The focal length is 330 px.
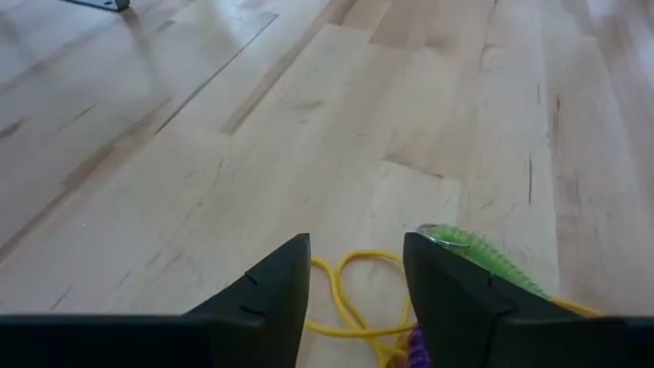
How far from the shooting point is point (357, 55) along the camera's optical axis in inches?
9.82

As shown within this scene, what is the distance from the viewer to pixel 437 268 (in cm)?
8.1

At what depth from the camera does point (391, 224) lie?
0.502 feet

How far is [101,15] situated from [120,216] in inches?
9.42

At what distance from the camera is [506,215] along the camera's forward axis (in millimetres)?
156

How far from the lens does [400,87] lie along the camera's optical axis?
0.223m

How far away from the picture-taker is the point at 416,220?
154mm

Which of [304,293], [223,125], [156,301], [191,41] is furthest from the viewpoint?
[191,41]

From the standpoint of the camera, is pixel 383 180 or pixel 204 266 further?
pixel 383 180

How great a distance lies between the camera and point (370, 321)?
0.123 m

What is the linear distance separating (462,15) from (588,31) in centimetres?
10.4

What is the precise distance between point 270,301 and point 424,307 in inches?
1.86

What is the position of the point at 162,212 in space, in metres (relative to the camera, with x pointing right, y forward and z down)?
(-0.080, 0.158, 0.012)

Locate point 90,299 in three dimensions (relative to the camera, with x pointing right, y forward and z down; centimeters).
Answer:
(-9.5, 13.0, 4.4)

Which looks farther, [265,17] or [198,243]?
[265,17]

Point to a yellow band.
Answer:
(353, 297)

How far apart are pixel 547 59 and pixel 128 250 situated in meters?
0.300

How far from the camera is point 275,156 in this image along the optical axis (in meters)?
0.181
